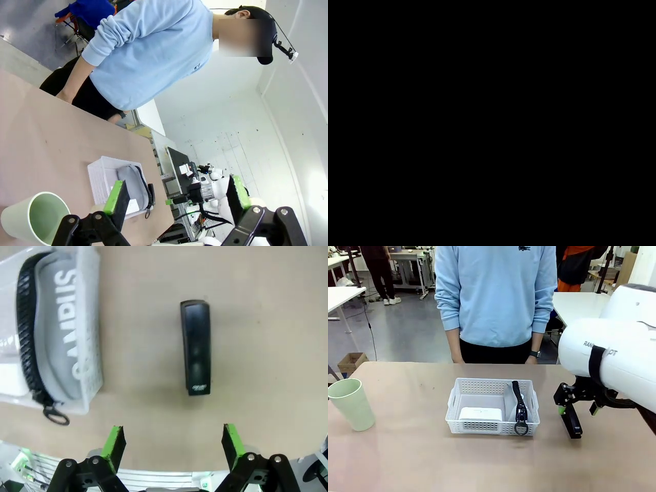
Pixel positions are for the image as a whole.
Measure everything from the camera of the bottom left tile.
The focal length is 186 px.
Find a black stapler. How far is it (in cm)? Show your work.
Location: (195, 348)
Endpoints: (183, 348), (211, 346)
Span in pixels = sqrt((211 - 183)^2 + (348 - 346)^2) = 28 px
Real span: about 3.1 cm
Depth = focal length * real span / span in pixels = 186 * 3.1 / 28 = 20.6 cm
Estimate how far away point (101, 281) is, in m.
0.229
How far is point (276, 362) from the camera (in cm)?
24.2
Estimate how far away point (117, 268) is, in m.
0.223
